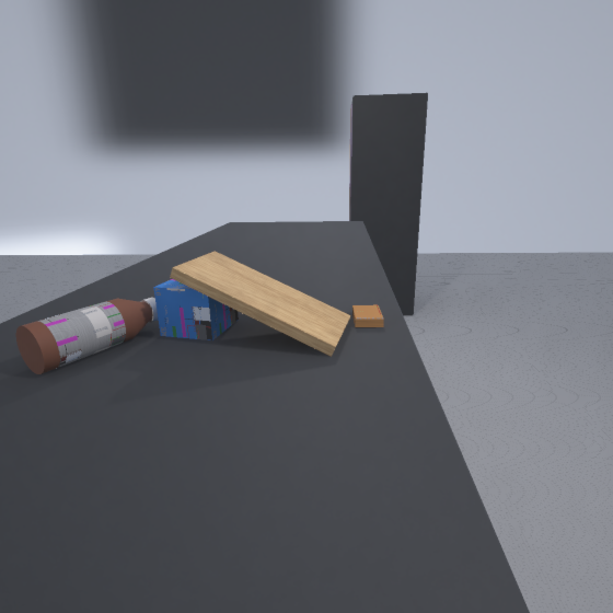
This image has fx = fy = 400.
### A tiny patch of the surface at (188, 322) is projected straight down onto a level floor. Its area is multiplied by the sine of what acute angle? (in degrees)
0

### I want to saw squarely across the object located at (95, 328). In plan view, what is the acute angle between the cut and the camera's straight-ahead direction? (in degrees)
58

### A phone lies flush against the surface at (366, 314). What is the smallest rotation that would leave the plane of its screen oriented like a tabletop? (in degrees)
2

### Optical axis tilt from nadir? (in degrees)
72

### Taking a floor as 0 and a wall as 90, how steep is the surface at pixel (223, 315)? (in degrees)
90

